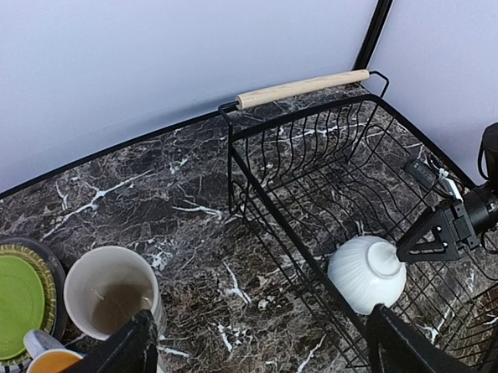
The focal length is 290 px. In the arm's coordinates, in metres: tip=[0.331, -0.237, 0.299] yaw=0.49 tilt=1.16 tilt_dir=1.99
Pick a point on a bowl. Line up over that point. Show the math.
Bowl: pixel (366, 271)
Spot straight below the gripper: (224, 367)
Offset right in the image ≈ 0.169 m
Offset up in the image ≈ 0.107 m
Image right, in the arm's axes = (cos(yaw), sin(yaw)) = (cos(0.49), sin(0.49)) = (0.882, 0.471)
Image up, in the arm's axes = (-sin(yaw), cos(yaw)) = (-0.471, 0.882)
Move = offset right × image right + offset up × image up = 0.169 × (0.882, 0.471) + 0.107 × (-0.471, 0.882) = (0.099, 0.174) m
Goal = tip + move = (0.331, -0.237) + (0.099, 0.174) = (0.430, -0.063) m
Length of the move = √(0.099² + 0.174²) = 0.200 m
Already lined up (within 0.02 m)? 0.200 ≥ 0.02, so no
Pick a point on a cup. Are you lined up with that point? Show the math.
Cup: pixel (111, 284)
Spot straight below the gripper: (224, 367)
Offset right in the image ≈ -0.137 m
Offset up in the image ≈ 0.073 m
Image right, in the arm's axes = (cos(yaw), sin(yaw)) = (cos(0.49), sin(0.49)) = (0.882, 0.471)
Image up, in the arm's axes = (-sin(yaw), cos(yaw)) = (-0.471, 0.882)
Move = offset right × image right + offset up × image up = -0.137 × (0.882, 0.471) + 0.073 × (-0.471, 0.882) = (-0.155, 0.000) m
Goal = tip + move = (0.331, -0.237) + (-0.155, 0.000) = (0.176, -0.237) m
Length of the move = √((-0.155)² + 0.000²) = 0.155 m
Lined up (within 0.02 m)? 0.155 ≥ 0.02, so no
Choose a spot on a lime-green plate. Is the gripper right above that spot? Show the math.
Lime-green plate: pixel (20, 297)
Spot straight below the gripper: (224, 367)
Offset right in the image ≈ -0.278 m
Offset up in the image ≈ 0.034 m
Image right, in the arm's axes = (cos(yaw), sin(yaw)) = (cos(0.49), sin(0.49)) = (0.882, 0.471)
Image up, in the arm's axes = (-sin(yaw), cos(yaw)) = (-0.471, 0.882)
Move = offset right × image right + offset up × image up = -0.278 × (0.882, 0.471) + 0.034 × (-0.471, 0.882) = (-0.261, -0.101) m
Goal = tip + move = (0.331, -0.237) + (-0.261, -0.101) = (0.070, -0.338) m
Length of the move = √((-0.261)² + (-0.101)²) = 0.280 m
Lined up (within 0.02 m)? 0.280 ≥ 0.02, so no
